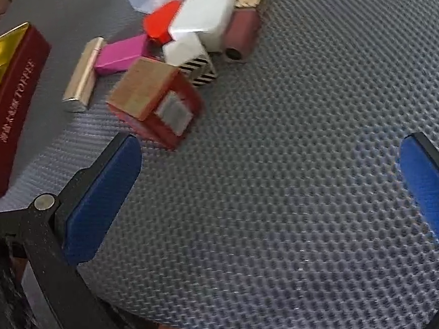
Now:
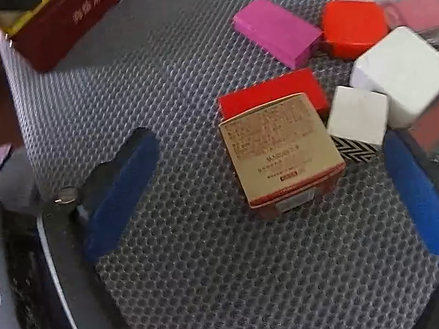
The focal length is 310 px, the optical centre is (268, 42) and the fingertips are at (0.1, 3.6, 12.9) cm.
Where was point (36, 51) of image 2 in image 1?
out of view
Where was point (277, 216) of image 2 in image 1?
[180, 142]
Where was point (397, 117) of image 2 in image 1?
[211, 39]
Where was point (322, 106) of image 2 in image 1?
[160, 60]
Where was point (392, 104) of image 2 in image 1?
[200, 35]
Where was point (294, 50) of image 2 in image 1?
[136, 53]
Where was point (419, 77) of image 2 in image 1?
[209, 10]
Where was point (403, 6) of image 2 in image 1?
out of view
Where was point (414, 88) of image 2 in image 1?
[209, 17]
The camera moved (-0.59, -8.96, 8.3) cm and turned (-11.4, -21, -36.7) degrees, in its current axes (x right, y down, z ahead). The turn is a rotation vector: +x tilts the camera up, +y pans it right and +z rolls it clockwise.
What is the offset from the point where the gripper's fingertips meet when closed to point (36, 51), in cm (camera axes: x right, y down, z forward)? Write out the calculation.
Match in image 1: out of view, so can't triangulate
Estimated depth ≈ 20.9 cm
Right of the camera ≈ -19.8 cm
Down from the camera ≈ 0.7 cm
From the fingertips = (right, down, depth) − fingertips = (-19.8, 0.7, 20.9) − (0.1, 3.6, 12.9) = (-19.9, -2.9, 8.0) cm
Between the fingers? no
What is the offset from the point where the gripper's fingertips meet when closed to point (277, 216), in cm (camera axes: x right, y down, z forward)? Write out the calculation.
Match in image 1: (180, 142)
Lens distortion: too large to triangulate
Estimated depth ≈ 14.8 cm
Right of the camera ≈ 0.5 cm
Down from the camera ≈ 9.4 cm
From the fingertips = (right, down, depth) − fingertips = (0.5, 9.4, 14.8) − (0.1, 3.6, 12.9) = (0.4, 5.8, 1.9) cm
Between the fingers? no
